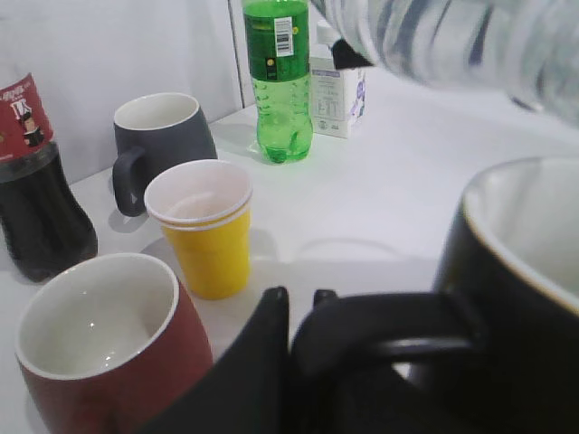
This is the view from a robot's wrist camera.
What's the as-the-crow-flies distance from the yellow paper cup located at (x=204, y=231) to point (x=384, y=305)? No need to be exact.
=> 21 centimeters.
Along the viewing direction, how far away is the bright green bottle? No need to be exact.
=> 43 centimeters.
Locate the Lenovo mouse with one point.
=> Lenovo mouse not found.
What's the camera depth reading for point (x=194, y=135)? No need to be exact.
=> 40 centimeters.
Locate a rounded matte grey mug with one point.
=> (x=161, y=146)
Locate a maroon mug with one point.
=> (x=100, y=347)
